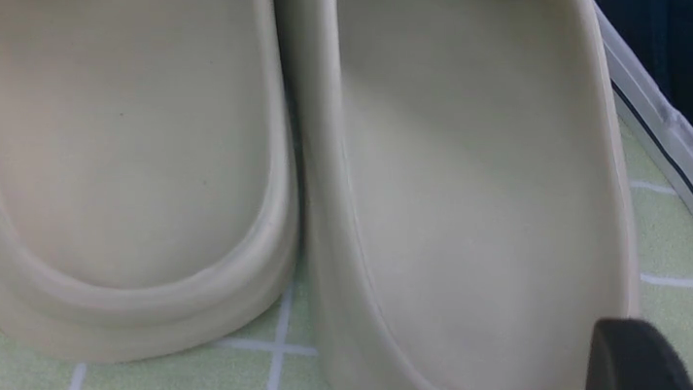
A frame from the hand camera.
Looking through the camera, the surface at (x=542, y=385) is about 22.1 cm away.
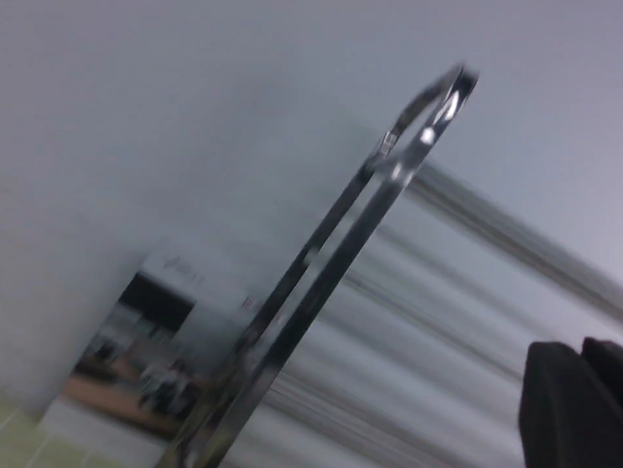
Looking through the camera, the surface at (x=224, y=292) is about 69.4 cm away.
